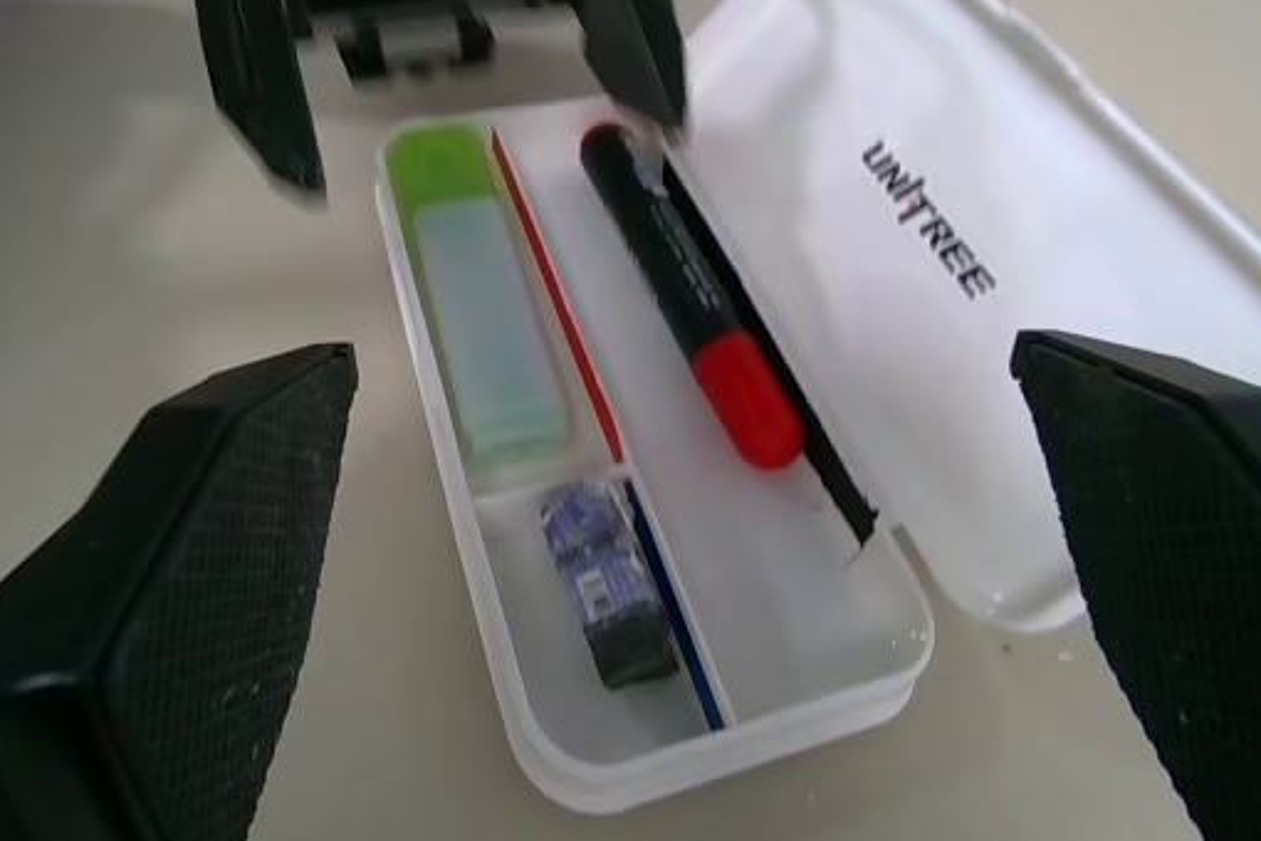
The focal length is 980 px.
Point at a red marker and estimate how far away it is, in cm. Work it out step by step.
Location: (735, 377)
Edges: (663, 311), (717, 282)
Span in the image = √((717 - 663)² + (311 - 282)²) = 61 px
Real span ≈ 1.5 cm
Depth = focal length · real span / span in the image = 980 · 1.5 / 61 = 24.1 cm
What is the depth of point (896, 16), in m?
0.24
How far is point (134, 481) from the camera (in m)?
0.07
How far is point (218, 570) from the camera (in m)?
0.07
